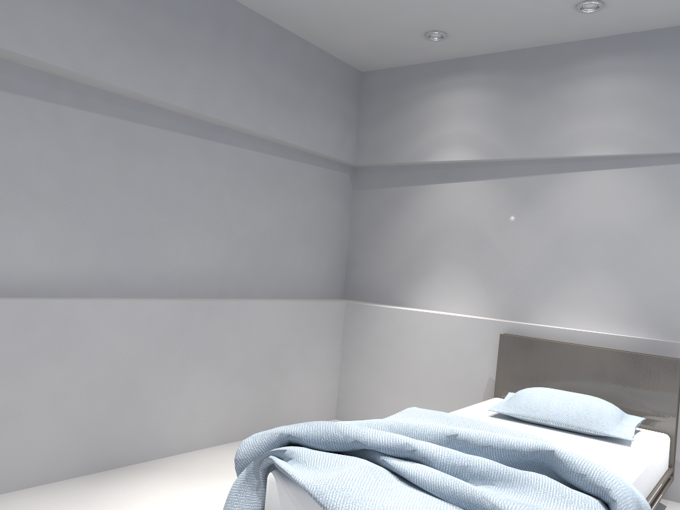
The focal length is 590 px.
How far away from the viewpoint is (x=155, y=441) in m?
3.32

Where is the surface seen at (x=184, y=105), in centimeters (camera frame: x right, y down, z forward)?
(-89, -85, 335)

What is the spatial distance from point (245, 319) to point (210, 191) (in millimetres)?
843

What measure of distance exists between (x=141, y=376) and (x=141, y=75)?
1.62m

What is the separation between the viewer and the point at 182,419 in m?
3.45

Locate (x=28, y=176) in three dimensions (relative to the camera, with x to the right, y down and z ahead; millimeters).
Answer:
(-1496, -378, 2825)

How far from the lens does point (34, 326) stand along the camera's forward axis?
2.79 m

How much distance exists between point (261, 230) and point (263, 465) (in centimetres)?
216

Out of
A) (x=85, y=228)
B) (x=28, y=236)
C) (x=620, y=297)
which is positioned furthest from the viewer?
(x=620, y=297)

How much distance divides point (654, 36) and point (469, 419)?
2564mm

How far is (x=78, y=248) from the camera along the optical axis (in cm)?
305

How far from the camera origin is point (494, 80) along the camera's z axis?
13.5 ft

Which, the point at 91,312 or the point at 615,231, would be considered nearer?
the point at 91,312

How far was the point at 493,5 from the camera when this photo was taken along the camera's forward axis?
3.40 meters

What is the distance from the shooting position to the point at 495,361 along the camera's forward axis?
391cm

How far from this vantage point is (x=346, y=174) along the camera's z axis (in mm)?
4818

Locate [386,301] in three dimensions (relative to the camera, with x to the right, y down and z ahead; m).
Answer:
(0.36, 0.36, 4.63)

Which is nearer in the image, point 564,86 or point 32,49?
point 32,49

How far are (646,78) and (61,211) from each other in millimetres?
3405

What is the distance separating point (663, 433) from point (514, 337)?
961mm

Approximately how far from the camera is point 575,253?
12.4ft

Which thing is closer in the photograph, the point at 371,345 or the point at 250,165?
the point at 250,165

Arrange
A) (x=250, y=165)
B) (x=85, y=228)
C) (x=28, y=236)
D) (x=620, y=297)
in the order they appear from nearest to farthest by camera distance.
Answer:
(x=28, y=236) < (x=85, y=228) < (x=620, y=297) < (x=250, y=165)
